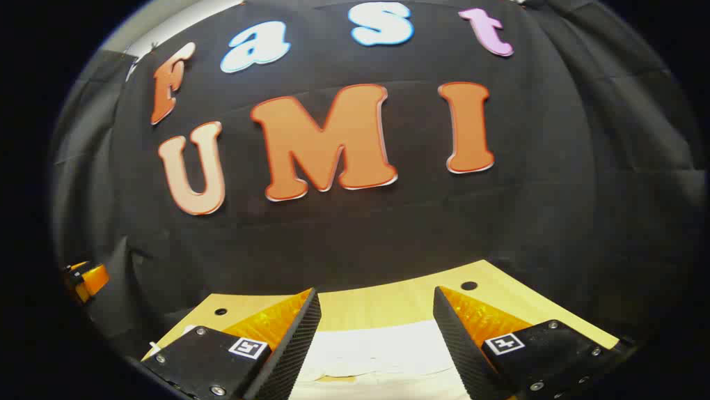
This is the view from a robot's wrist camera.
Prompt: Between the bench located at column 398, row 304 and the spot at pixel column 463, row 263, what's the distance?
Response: The Euclidean distance from the bench located at column 398, row 304 to the spot at pixel column 463, row 263 measures 320 millimeters.

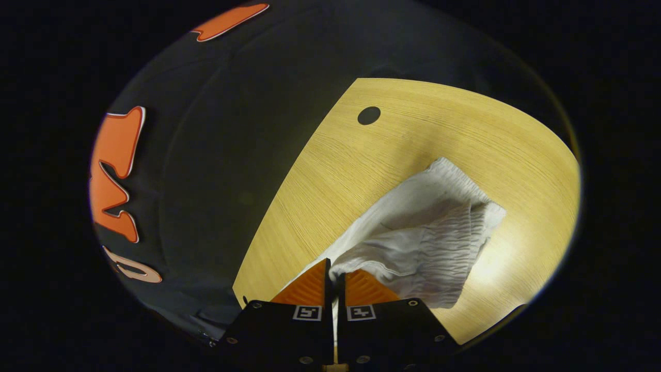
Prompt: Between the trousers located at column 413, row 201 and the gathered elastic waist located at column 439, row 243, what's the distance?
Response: The Euclidean distance from the trousers located at column 413, row 201 to the gathered elastic waist located at column 439, row 243 measures 71 millimeters.

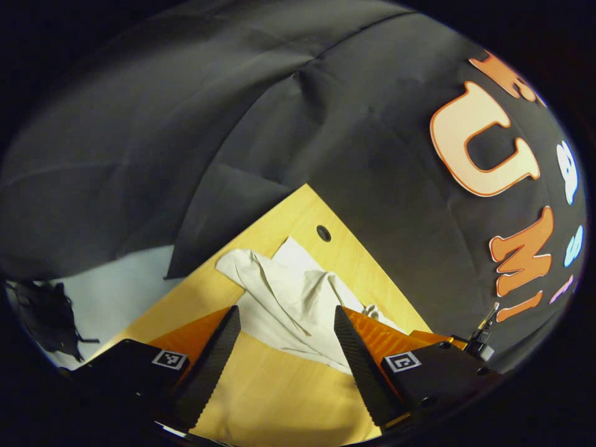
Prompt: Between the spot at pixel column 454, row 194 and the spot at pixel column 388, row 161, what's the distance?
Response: The Euclidean distance from the spot at pixel column 454, row 194 to the spot at pixel column 388, row 161 measures 219 millimeters.

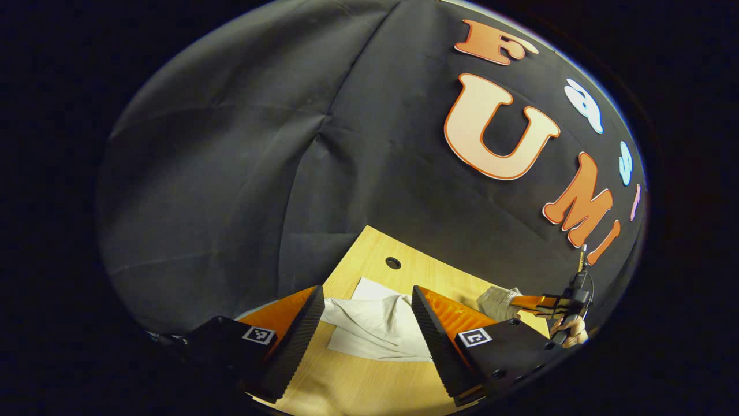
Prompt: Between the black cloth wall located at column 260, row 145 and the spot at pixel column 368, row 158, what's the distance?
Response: The Euclidean distance from the black cloth wall located at column 260, row 145 to the spot at pixel column 368, row 158 measures 300 millimeters.

